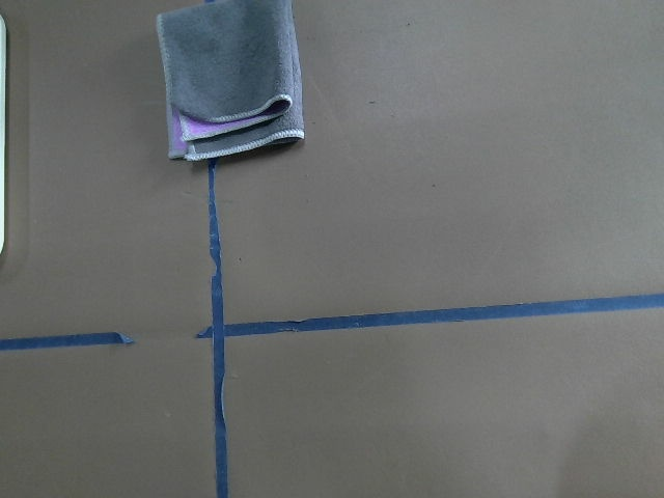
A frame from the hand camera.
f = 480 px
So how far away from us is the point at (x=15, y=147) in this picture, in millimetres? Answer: 442
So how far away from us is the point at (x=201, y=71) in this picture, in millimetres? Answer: 407
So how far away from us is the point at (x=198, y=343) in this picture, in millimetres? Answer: 393
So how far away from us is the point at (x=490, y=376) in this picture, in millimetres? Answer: 358
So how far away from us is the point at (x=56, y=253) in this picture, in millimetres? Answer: 422
